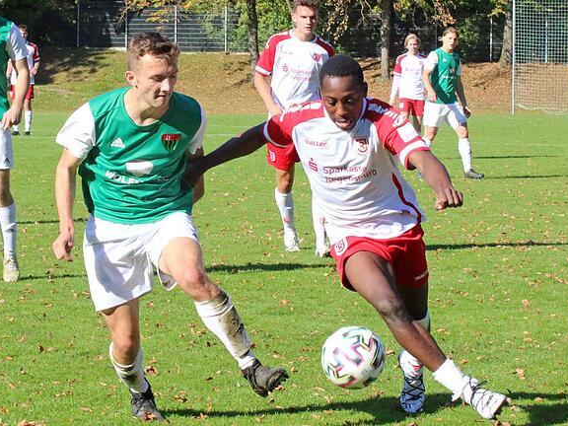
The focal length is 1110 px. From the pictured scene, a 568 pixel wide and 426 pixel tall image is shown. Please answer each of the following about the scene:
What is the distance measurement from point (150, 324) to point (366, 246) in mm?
2897

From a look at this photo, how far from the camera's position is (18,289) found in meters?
9.34

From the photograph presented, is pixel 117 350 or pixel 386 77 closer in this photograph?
pixel 117 350

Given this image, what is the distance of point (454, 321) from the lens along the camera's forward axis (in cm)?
808

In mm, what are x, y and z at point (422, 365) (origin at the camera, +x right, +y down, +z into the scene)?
(678, 746, 5474)

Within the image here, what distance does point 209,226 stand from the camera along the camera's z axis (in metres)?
13.2

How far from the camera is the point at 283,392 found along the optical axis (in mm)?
6230

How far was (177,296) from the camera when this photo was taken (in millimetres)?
9093

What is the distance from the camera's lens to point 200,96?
1794 inches

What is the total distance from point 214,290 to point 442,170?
1.22 m

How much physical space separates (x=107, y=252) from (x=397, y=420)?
1703 mm

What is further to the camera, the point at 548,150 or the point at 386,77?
the point at 386,77

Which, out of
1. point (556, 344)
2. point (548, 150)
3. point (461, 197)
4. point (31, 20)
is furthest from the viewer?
point (31, 20)

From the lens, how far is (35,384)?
21.1 ft

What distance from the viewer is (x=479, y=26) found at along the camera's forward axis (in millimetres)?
50724

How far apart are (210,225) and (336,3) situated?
34.8 m

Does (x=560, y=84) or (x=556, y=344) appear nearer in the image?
(x=556, y=344)

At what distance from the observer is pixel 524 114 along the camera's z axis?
38.9 metres

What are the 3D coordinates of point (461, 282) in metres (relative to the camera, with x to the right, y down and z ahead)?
(1.52, 0.59, 9.57)

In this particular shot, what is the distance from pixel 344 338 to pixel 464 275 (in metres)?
4.60

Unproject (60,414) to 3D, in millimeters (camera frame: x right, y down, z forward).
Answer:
(-1177, 1063, 5836)

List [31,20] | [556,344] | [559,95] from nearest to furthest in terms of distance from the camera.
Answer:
[556,344] < [559,95] < [31,20]

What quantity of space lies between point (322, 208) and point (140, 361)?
4.09ft
